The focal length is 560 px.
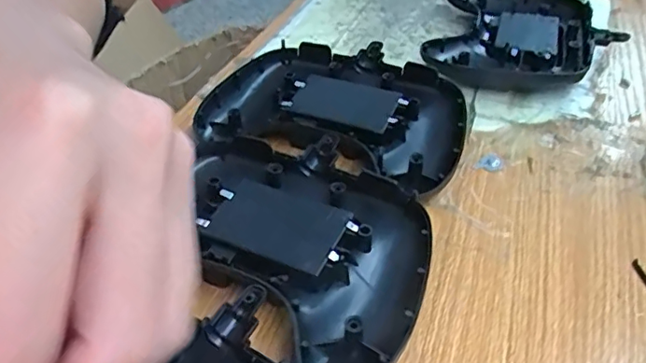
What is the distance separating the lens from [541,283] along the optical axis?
213 mm

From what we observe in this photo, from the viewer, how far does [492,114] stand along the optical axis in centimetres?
29.9

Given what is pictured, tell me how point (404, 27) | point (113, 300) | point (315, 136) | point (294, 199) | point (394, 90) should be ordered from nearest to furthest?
point (113, 300)
point (294, 199)
point (315, 136)
point (394, 90)
point (404, 27)

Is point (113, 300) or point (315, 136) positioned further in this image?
point (315, 136)

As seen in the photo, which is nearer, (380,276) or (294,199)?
(380,276)

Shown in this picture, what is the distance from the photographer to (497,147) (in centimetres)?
27.8

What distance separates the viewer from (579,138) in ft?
0.938

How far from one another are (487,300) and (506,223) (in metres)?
0.044

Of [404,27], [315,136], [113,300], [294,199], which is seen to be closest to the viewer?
[113,300]

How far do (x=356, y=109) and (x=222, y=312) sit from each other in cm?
13.5

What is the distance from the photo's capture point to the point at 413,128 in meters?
0.279

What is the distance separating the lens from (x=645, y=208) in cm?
24.7

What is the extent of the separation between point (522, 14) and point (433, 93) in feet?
0.394

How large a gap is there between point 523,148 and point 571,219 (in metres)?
0.051

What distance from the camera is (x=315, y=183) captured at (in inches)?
9.56

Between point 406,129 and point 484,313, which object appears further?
point 406,129

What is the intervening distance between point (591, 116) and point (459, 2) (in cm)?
13.0

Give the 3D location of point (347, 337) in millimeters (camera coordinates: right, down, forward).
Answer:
(8, 52, 187)

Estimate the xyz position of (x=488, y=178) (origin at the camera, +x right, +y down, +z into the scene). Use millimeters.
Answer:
(77, -1, 262)

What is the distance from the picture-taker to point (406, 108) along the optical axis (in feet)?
0.918

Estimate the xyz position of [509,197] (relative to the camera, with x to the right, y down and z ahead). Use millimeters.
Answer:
(83, 7, 252)

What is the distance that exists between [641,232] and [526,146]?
0.067m

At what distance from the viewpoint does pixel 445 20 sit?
1.288 feet
